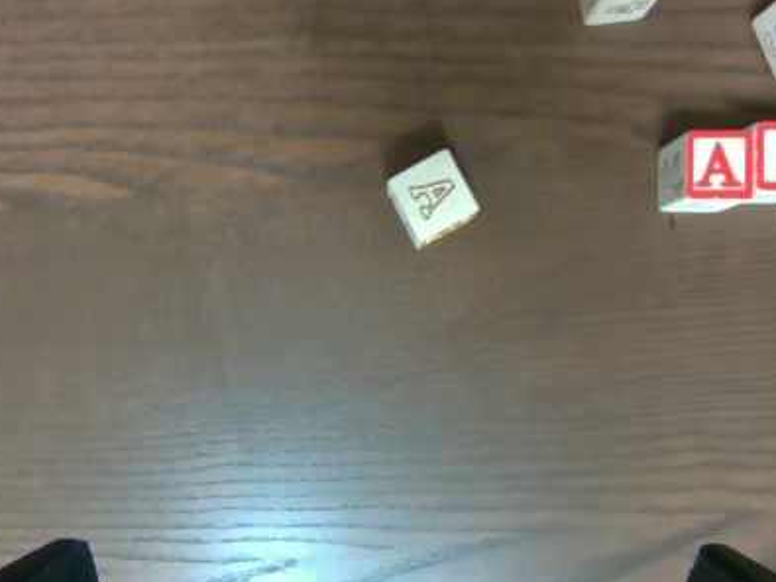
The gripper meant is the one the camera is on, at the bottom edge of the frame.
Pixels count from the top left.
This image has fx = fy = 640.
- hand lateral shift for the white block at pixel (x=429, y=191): Right 0.020 m
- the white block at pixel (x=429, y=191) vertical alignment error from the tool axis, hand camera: Up 0.012 m
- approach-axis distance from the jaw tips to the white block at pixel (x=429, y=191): 0.205 m
